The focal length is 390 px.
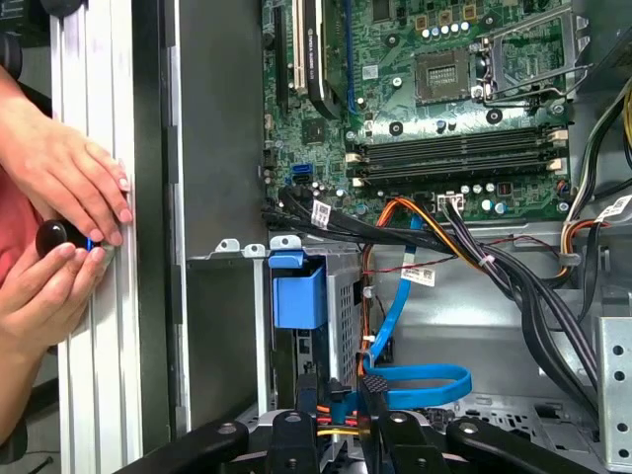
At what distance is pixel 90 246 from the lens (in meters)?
0.419

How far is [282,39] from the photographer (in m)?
0.354

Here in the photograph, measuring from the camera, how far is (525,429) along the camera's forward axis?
277mm

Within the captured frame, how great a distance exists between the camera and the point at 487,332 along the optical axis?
1.048 feet

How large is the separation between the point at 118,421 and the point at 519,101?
513 mm

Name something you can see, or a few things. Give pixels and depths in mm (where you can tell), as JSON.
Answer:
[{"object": "disk", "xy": [297, 291], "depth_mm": 202}, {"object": "bright blue flat cable", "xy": [425, 398]}]

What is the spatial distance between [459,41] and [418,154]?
0.096 m

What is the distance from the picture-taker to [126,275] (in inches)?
17.33

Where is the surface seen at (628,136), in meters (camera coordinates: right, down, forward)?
(0.206, -0.069, 0.254)

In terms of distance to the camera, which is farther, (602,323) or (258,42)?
(258,42)

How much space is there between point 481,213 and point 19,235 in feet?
2.100

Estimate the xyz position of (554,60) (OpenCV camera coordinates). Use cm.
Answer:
(17.9, -13.5, 28.8)

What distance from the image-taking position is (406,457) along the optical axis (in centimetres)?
9.3

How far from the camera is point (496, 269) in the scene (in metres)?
0.249

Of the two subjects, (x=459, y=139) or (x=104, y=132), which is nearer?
(x=459, y=139)

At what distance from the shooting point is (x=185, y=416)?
0.695 ft

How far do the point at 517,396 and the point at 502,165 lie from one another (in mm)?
185
